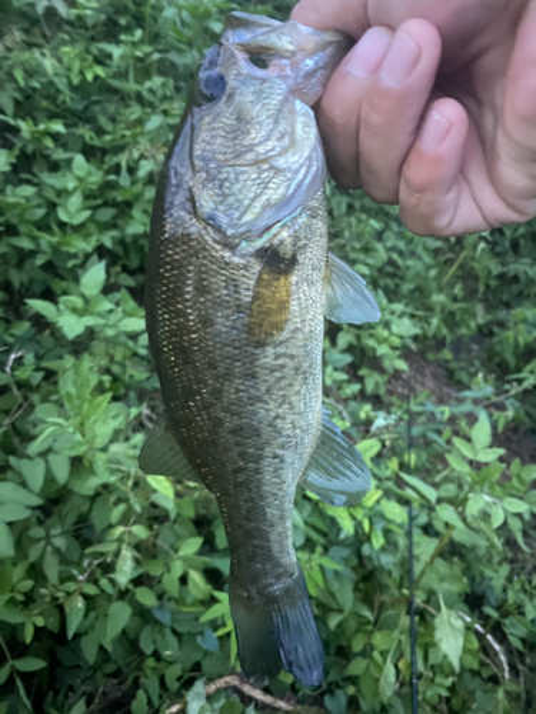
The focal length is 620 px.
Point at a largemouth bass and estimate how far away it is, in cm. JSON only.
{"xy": [255, 322], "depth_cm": 19.0}
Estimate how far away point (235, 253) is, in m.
0.191
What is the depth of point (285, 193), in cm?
19.1
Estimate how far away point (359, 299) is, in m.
0.207
